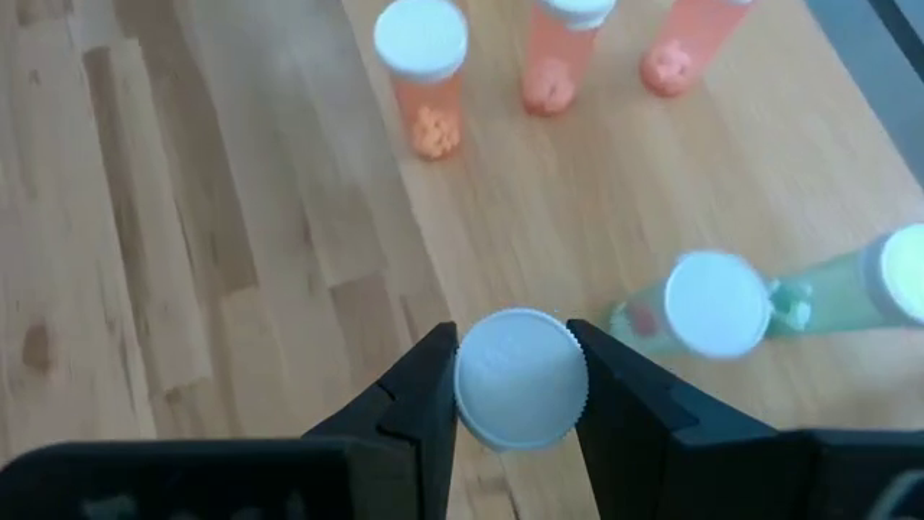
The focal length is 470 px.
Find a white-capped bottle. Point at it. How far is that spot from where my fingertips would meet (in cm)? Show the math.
Where the fingertips would meet: at (517, 340), depth ≈ 10.9 cm
White-capped bottle: at (521, 379), depth ≈ 8.8 cm
Forward = object depth - fingertip depth = 8.8 - 10.9 = -2.1 cm
Right of the fingertips ≈ -0.1 cm
Down from the fingertips ≈ 0.4 cm
Total distance = sqrt(forward^2 + right^2 + down^2) = sqrt((-2.1)^2 + (-0.1)^2 + 0.4^2) = 2.1 cm
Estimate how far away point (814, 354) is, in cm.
17.5
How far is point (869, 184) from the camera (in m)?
0.19
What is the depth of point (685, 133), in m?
0.20
